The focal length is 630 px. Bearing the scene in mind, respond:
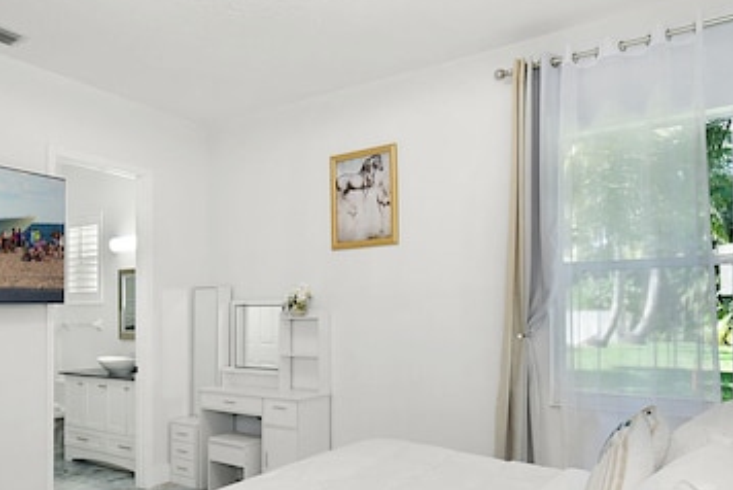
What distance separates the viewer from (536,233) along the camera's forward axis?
142 inches

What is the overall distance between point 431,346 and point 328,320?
0.79 metres

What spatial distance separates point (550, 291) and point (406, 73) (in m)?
1.71

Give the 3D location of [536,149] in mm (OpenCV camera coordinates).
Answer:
(905, -506, 3650)

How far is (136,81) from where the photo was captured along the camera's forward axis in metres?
4.14

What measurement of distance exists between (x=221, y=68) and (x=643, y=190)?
8.28 ft

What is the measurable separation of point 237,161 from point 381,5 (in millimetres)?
2067

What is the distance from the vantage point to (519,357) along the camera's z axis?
140 inches

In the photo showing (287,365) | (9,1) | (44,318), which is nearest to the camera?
(9,1)

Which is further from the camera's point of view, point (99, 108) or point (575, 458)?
point (99, 108)

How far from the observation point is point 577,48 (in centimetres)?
367

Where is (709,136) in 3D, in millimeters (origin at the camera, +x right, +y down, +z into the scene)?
(1647, -507, 3366)

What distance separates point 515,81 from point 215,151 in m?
2.51

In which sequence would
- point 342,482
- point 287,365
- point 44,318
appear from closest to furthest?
point 342,482
point 44,318
point 287,365

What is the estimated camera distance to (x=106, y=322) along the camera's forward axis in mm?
6058

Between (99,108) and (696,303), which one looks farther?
(99,108)

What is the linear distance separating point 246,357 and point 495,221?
2.10 metres

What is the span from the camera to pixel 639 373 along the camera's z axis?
10.6 ft

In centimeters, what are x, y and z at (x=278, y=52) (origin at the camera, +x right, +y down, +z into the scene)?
(-54, -113, 384)

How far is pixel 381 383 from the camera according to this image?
414 cm

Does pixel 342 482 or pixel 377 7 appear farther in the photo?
pixel 377 7

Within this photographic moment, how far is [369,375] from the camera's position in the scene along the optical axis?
13.8ft

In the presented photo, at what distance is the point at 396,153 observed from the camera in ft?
13.9
